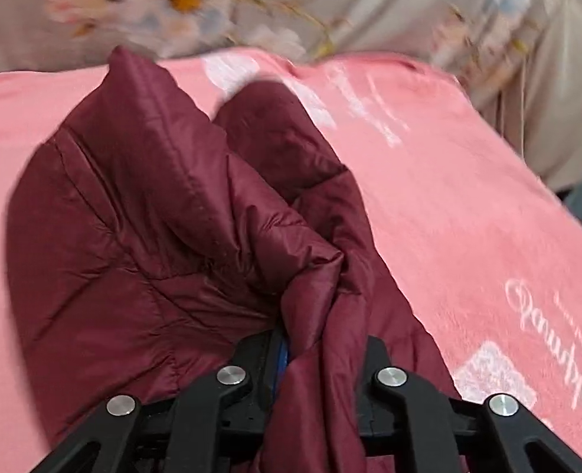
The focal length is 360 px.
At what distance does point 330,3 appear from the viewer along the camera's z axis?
605 millimetres

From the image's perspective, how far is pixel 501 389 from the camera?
0.934 feet

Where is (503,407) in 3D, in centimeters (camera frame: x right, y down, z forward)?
(4.4, 3.7, 6.1)

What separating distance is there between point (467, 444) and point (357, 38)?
77.9 cm

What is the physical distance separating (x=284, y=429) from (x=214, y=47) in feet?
2.359

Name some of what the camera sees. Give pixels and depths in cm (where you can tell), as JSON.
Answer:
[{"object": "maroon quilted jacket", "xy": [123, 241]}, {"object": "pink blanket", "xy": [489, 211], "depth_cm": 48.4}]

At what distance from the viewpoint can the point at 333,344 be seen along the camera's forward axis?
0.084m

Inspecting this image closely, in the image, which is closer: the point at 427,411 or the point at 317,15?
the point at 427,411

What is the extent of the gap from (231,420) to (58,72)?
695 mm

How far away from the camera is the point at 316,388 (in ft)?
0.253

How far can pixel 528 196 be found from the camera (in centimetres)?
53.6

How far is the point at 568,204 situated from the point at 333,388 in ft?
4.054

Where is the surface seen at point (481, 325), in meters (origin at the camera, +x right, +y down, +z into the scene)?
(0.200, 0.098, 0.340)

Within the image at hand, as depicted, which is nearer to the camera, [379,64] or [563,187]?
[379,64]

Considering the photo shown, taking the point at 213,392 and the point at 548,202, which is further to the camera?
the point at 548,202

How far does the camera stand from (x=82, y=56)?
0.537m

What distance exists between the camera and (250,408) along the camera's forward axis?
74 mm

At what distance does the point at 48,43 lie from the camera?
0.479m
